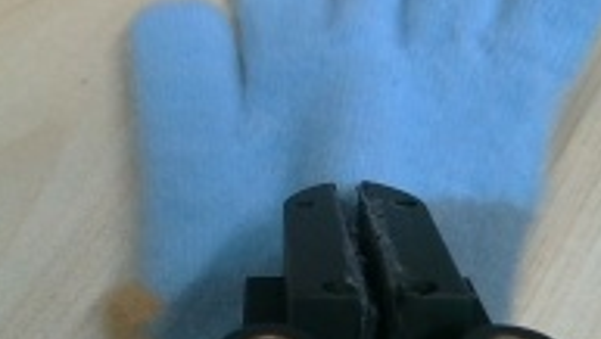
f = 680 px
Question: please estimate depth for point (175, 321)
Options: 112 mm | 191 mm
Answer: 112 mm

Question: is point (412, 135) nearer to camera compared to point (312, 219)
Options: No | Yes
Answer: No

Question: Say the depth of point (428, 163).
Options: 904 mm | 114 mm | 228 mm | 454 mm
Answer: 114 mm

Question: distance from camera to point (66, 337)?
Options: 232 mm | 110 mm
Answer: 110 mm

